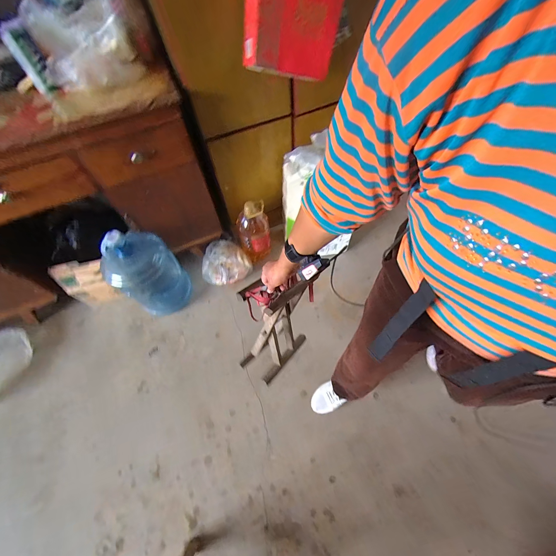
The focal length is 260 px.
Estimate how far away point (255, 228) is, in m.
1.189
